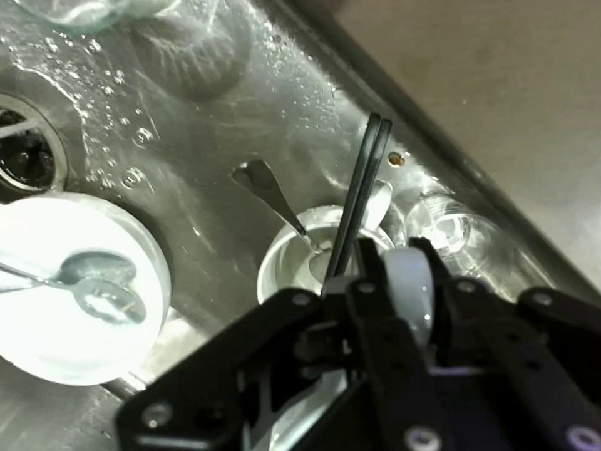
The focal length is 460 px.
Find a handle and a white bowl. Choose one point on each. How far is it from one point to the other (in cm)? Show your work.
Handle: pixel (254, 177), depth ≈ 39.5 cm
White bowl: pixel (73, 349), depth ≈ 40.7 cm
Offset across the image ≈ 22.1 cm
Depth offset = 40.7 - 39.5 = 1.2 cm
Distance = √(offset across the image² + depth offset²) = √(22.1² + 1.2²) = 22.1 cm
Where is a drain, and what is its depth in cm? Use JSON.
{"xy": [6, 170], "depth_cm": 41.0}
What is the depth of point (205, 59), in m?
0.360
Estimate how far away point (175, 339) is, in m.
0.458
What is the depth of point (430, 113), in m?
0.348
